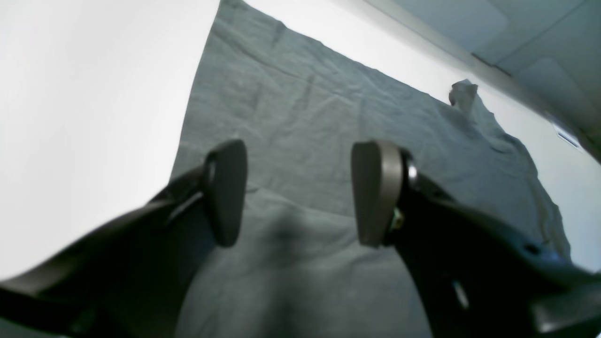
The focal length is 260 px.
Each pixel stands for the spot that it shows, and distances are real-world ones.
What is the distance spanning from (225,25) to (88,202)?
8.44 inches

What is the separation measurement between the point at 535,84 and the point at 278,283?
3.154 feet

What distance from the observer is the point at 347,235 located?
23.7 cm

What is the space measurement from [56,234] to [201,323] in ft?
0.337

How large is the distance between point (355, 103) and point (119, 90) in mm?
238

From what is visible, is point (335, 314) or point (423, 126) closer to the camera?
point (335, 314)

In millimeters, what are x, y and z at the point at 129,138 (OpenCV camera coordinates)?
(-130, -25, 188)

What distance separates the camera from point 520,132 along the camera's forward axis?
586mm

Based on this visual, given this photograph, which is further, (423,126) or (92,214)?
(423,126)

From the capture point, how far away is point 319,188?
241mm

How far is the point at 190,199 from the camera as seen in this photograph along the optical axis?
77 mm

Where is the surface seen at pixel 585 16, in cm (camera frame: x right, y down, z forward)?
(65.0, -36.1, 57.2)

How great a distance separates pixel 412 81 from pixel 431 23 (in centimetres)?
25.2

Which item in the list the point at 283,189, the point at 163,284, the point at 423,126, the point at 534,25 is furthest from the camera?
the point at 534,25

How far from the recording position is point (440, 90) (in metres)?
0.448

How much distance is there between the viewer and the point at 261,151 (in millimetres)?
227

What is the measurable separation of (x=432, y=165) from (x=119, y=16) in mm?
389

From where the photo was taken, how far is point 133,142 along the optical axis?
0.188 meters

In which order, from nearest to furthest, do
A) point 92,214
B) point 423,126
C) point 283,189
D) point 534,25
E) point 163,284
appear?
point 163,284 < point 92,214 < point 283,189 < point 423,126 < point 534,25

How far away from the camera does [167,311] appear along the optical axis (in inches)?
2.74

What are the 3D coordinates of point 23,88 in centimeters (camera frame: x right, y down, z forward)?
(-19.4, -5.8, 17.1)

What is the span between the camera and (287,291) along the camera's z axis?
0.636 feet

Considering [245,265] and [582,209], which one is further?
[582,209]
